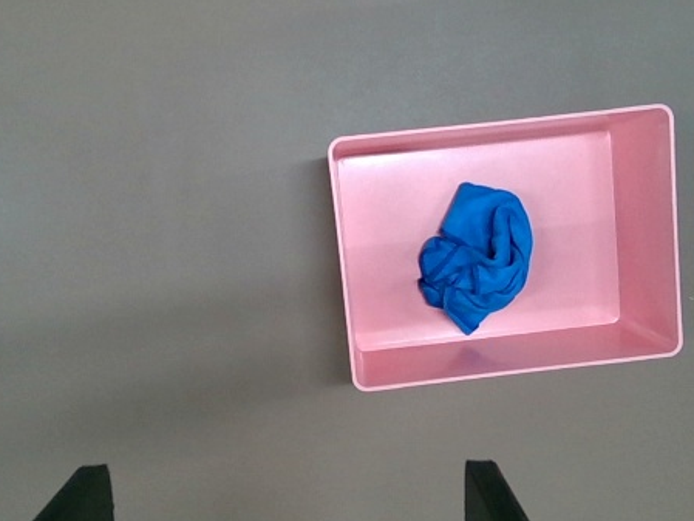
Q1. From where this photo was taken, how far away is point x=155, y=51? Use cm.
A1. Looks like 62.3 centimetres.

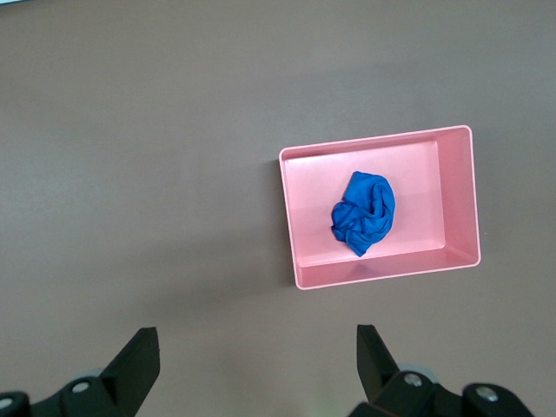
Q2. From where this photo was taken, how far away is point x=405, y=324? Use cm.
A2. Looks like 68.8 centimetres.

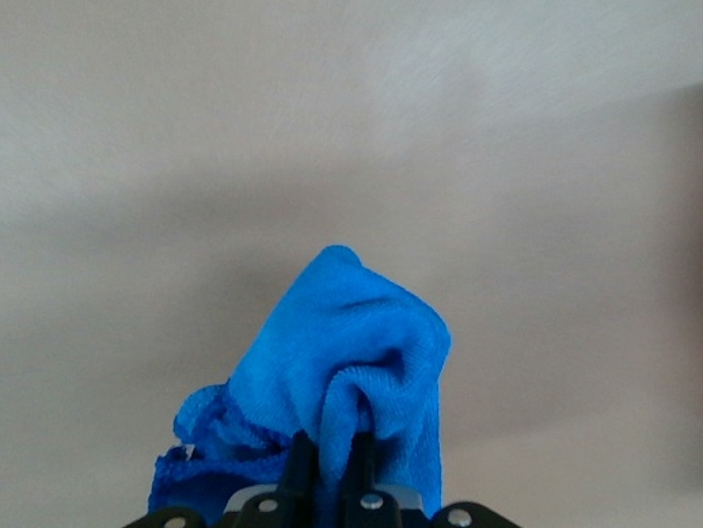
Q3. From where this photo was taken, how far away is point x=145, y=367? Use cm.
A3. Looks like 30.1 centimetres.

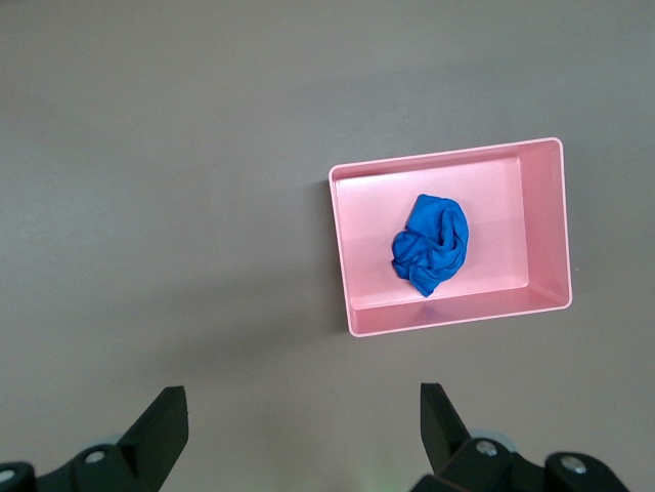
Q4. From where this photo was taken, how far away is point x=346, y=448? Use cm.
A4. Looks like 68.9 centimetres.

